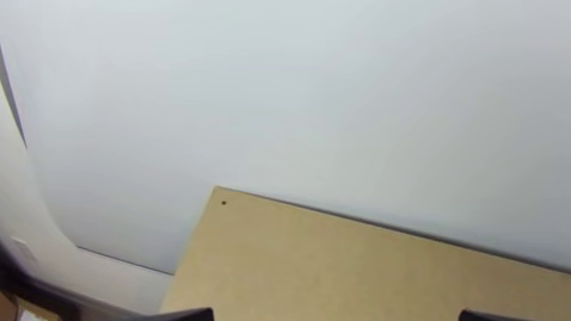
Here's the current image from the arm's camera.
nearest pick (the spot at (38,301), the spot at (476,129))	spot at (476,129)
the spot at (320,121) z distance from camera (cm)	49.8
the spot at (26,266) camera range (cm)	117.5
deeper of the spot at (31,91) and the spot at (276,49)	spot at (31,91)
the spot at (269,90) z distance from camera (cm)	48.4
